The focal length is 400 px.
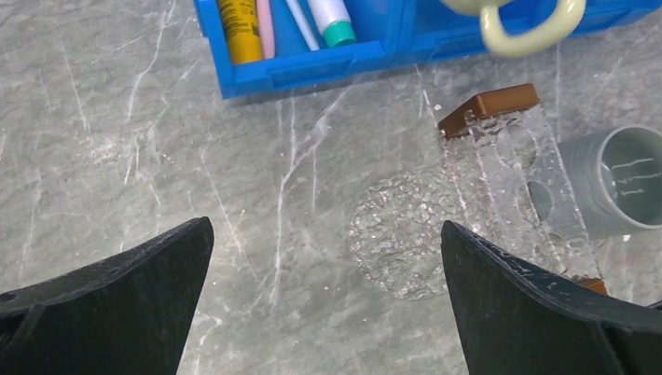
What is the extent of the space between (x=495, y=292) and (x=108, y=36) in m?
0.393

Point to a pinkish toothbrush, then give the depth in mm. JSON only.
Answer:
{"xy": [265, 6], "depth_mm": 378}

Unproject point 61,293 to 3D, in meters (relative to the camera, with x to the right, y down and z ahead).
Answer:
(-0.054, 0.021, 0.082)

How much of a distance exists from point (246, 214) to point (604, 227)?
312mm

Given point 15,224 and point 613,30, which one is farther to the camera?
point 613,30

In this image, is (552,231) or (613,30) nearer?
(552,231)

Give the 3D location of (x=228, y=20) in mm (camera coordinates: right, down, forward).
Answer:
(-89, -146, 352)

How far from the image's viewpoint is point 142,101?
0.358m

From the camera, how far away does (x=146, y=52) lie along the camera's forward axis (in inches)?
14.41

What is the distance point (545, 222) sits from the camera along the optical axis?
329mm

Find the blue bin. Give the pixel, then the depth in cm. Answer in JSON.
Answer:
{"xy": [319, 73], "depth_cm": 34.8}

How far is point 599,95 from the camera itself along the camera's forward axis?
0.441 m

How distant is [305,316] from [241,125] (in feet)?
0.589

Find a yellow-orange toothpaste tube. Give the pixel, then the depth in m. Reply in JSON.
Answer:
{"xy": [235, 10], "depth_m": 0.353}

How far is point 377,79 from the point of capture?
0.399 metres

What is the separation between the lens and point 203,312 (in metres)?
0.337

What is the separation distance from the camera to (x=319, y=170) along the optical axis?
14.69 inches

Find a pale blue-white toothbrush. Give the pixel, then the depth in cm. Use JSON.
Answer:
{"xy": [293, 12], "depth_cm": 38.1}

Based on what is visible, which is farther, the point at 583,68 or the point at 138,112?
the point at 583,68

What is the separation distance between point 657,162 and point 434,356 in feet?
0.874

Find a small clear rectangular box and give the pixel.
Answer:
[517, 180]

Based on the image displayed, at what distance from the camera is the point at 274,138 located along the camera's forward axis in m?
0.372
